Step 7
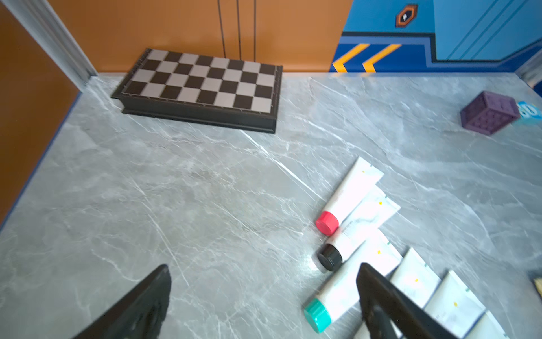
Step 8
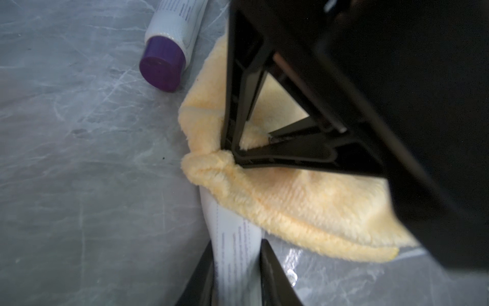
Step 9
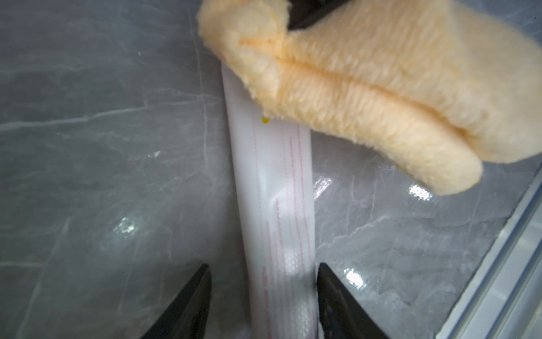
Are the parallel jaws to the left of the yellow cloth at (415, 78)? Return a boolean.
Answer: True
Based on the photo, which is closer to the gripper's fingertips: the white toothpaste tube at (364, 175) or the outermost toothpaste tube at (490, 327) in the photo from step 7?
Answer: The white toothpaste tube.
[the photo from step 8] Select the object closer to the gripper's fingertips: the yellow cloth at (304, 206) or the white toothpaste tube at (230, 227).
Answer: The white toothpaste tube.
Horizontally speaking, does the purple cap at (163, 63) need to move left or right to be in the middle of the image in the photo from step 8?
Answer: Right.
